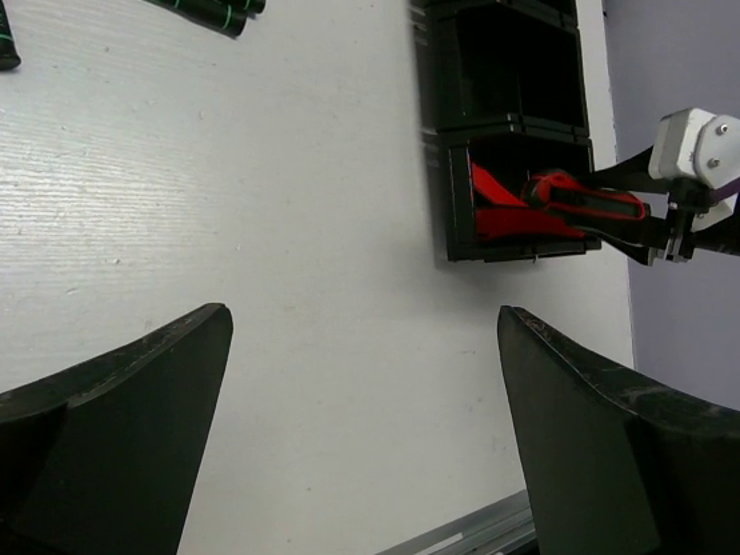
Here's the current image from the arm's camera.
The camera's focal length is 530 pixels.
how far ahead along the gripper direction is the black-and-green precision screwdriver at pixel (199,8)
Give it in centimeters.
Roughly 28.5 cm.

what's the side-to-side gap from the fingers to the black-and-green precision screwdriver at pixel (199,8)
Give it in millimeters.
Roughly 124 mm to the left.

